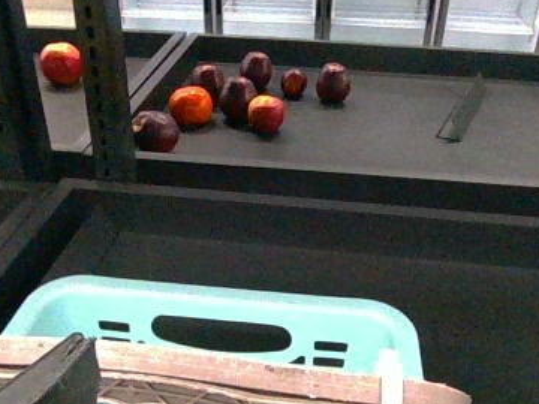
need width of the apple located at (268, 111)
Report lengths in inches. Answer in a sentence. A grasp on the apple located at (268, 111) requires a jaw opening of about 2.8 inches.
How far is the apple located at (268, 111) to the shallow black tray located at (443, 258)? Report lengths in inches. Answer in a sentence. distance from the apple located at (268, 111) to the shallow black tray located at (443, 258) is roughly 20.1 inches
Find the depth of the apple located at (268, 111). Report lengths in inches. Answer in a sentence. The camera's distance to the apple located at (268, 111) comes out to 46.3 inches.
